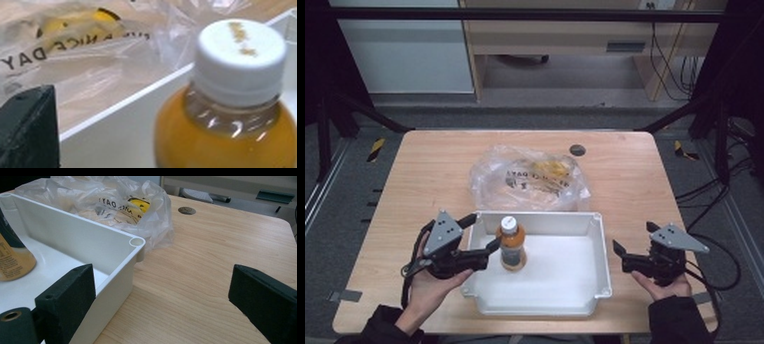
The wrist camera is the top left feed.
1. What distance separates the bottle near [224, 140] from the camera? Tell me briefly.
The bottle near [224, 140] sits about 0.123 meters away.
2. How far from the camera would you say the spot at [131, 85] is? Tell me briefly.
About 0.232 meters from the camera.
3. Estimate the camera's range to the spot at [194, 136]. Tell me briefly.
Close to 0.127 meters.
4. How much more depth does the spot at [155, 44] have than the spot at [194, 160]? Tell me briefly.
Something like 0.246 meters.
5. Can you tell how far the spot at [133, 75] is from the camera? Tell me briefly.
It's 0.231 meters away.
6. Please identify which of the spot at [252, 155] and the spot at [151, 70] is nearest the camera. Tell me briefly.
Looks like the spot at [252, 155].
